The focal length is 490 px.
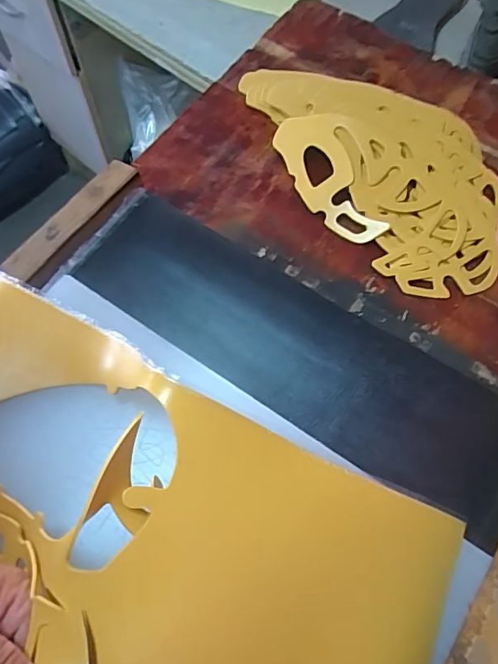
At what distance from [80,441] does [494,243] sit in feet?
1.391

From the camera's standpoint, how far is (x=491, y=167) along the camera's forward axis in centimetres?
52.5

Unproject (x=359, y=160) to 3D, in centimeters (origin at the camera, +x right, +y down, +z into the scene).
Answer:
(11.2, -17.3, 50.5)

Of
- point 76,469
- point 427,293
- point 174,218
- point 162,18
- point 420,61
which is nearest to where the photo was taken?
point 76,469

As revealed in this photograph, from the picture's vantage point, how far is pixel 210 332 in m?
0.449

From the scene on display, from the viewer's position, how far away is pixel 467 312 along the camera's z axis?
460mm

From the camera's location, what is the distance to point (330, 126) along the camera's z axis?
51.3 cm

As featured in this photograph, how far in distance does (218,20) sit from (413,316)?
2.169 feet

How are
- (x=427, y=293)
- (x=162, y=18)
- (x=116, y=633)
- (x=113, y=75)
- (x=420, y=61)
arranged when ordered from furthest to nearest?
(x=113, y=75), (x=162, y=18), (x=420, y=61), (x=427, y=293), (x=116, y=633)

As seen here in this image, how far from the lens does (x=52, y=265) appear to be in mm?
479

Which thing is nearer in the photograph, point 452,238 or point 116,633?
point 116,633

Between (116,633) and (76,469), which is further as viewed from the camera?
(76,469)

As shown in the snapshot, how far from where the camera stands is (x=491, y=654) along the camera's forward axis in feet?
0.885

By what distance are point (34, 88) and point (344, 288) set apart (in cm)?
122.5

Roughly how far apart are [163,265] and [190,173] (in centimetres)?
12.1

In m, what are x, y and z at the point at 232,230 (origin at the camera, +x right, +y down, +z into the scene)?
(-0.017, -0.103, 0.506)

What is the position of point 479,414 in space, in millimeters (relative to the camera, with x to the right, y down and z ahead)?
(199, 72, 418)

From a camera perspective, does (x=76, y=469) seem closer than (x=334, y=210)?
Yes

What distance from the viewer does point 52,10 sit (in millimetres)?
943

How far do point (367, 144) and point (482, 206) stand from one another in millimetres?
131

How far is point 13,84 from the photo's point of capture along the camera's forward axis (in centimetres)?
143.8

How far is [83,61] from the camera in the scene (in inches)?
42.56

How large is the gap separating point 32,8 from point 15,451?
98.0 cm
